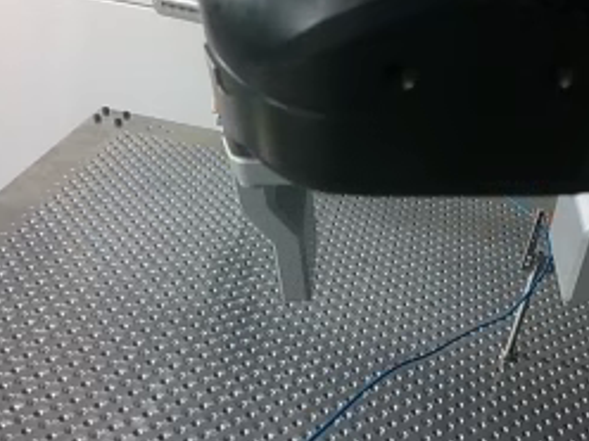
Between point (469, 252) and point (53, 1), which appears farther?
point (53, 1)

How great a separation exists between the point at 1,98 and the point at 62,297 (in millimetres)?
1104

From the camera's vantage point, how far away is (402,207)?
37.41 inches

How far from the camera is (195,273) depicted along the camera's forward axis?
779mm

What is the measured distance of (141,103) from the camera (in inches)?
64.07

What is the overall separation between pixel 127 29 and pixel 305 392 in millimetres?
1113

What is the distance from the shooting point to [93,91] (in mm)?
1635

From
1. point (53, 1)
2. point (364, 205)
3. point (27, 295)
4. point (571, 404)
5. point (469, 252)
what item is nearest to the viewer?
point (571, 404)

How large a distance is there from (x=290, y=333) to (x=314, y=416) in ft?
0.368

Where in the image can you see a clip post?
(523,297)

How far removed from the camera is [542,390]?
2.179 feet

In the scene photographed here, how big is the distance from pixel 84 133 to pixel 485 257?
1.862ft

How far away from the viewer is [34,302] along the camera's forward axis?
2.342 ft

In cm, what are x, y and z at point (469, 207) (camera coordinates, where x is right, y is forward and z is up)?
(23.8, 97.0, 1.9)

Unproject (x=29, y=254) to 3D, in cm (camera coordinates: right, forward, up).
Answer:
(-26.9, 77.9, -3.6)

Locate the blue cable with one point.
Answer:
(381, 378)

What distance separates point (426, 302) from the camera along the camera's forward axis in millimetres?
771

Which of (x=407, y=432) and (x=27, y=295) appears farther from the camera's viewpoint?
(x=27, y=295)

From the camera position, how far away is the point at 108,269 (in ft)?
2.527
